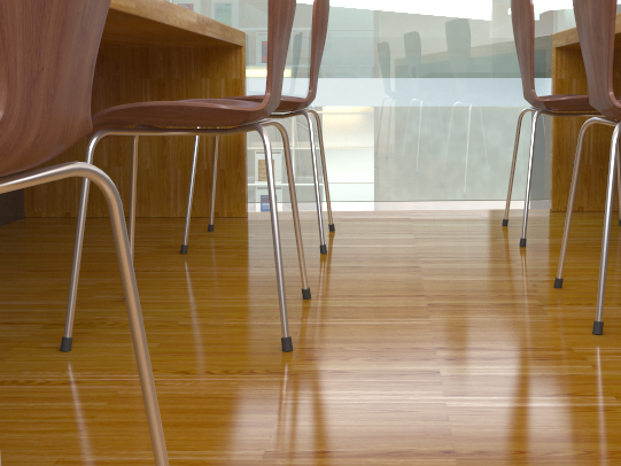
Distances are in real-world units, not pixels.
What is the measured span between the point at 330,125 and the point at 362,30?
1.11 ft

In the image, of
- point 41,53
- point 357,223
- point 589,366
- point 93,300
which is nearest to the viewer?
point 41,53

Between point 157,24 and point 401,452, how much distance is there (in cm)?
126

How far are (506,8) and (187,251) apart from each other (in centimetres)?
146

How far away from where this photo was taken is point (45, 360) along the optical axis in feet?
5.37

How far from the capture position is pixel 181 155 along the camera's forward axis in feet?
11.0

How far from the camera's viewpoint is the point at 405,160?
3472 mm

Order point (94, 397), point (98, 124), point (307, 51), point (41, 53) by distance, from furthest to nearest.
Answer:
point (307, 51) → point (98, 124) → point (94, 397) → point (41, 53)

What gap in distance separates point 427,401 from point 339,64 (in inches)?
86.0

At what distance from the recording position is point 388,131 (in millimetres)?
3458

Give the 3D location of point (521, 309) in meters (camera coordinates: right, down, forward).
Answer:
(0.41, 0.15, 1.94)

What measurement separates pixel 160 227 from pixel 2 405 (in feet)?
5.74

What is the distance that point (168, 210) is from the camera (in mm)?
3379

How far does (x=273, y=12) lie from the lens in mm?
1643

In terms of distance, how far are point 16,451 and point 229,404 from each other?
285 mm

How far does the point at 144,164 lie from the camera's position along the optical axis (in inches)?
132

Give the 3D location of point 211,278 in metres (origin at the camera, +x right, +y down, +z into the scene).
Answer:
(-0.22, 0.10, 2.31)

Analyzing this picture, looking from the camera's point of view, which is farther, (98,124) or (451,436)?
(98,124)

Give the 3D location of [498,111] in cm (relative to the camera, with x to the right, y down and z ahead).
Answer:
(65, -42, 345)

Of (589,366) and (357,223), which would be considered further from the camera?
(357,223)

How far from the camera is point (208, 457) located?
1.20 m

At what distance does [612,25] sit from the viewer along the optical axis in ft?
5.64

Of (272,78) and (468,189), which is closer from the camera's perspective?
(272,78)
